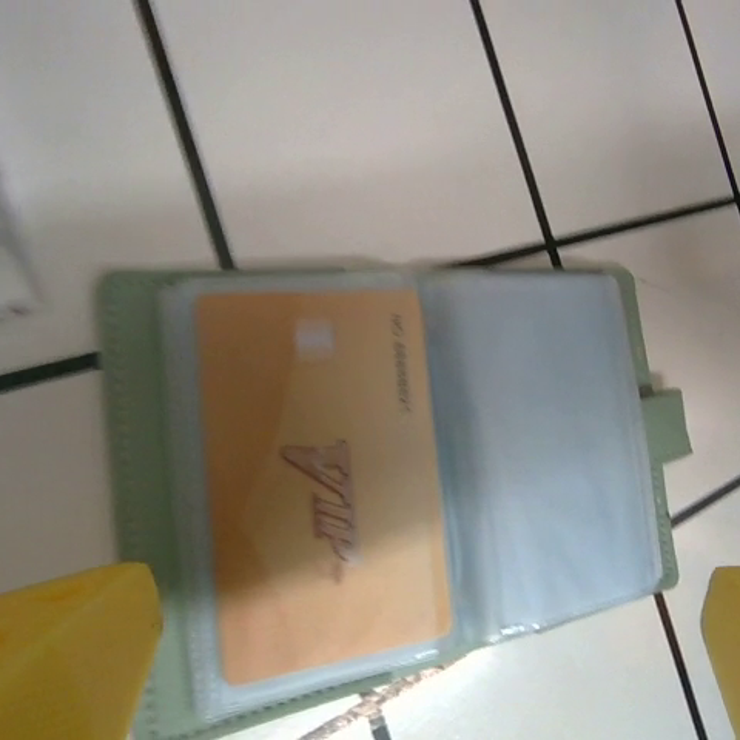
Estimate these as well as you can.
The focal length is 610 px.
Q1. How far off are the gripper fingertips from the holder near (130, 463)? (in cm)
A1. 7.6

